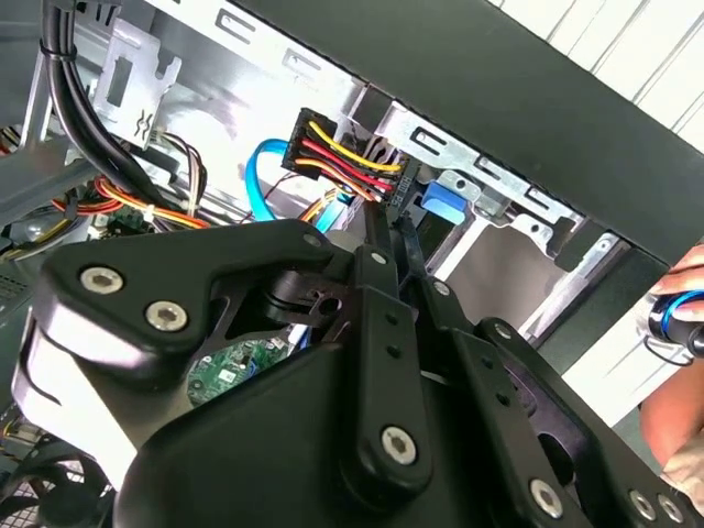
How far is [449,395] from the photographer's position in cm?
9.0

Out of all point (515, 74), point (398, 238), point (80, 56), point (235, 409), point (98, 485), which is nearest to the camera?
point (235, 409)

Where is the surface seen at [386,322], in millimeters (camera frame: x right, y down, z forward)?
(7, 13, 90)

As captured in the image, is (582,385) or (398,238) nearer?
(398,238)

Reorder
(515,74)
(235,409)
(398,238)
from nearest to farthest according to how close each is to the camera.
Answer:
(235,409), (515,74), (398,238)

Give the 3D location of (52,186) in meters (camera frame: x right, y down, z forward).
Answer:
(-0.164, -0.041, 0.237)

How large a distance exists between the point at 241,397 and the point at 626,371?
44.5cm

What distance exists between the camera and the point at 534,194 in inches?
5.96

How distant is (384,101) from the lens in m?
0.138

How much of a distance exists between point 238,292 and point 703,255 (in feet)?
1.221

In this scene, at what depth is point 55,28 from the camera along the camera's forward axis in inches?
5.99

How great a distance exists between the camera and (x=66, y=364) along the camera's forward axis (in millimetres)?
67

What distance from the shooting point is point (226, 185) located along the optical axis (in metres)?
0.324

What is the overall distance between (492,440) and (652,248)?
0.403ft

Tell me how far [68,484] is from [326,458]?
37.7 centimetres

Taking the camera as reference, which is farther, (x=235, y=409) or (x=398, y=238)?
(x=398, y=238)

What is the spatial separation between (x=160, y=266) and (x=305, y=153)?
9.7cm

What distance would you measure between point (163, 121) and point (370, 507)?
0.306 m

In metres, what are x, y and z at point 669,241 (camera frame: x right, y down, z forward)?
(0.114, -0.007, 0.154)

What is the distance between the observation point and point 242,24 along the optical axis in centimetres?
12.6

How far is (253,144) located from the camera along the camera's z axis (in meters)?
0.310

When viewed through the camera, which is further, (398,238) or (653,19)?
(653,19)

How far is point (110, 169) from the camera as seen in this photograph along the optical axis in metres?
0.210
